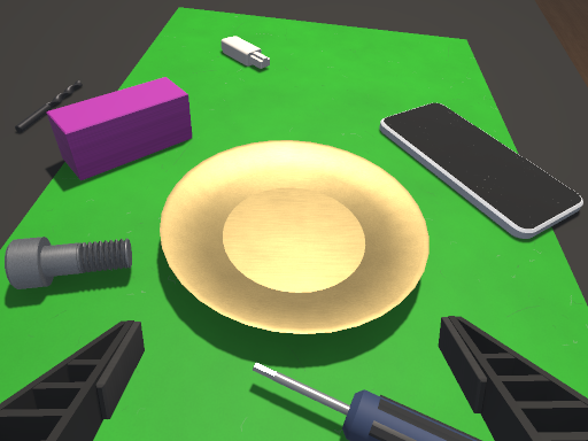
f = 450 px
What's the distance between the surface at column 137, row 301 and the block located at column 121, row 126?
It comes to 0.118 meters.
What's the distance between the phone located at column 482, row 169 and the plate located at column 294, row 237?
It comes to 0.150 meters.
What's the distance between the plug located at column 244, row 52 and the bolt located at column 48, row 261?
It comes to 0.266 meters.
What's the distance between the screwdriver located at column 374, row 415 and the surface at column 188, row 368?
It comes to 0.085 meters.
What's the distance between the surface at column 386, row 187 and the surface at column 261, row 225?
It comes to 0.082 meters.
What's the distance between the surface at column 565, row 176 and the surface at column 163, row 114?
It comes to 0.292 meters.
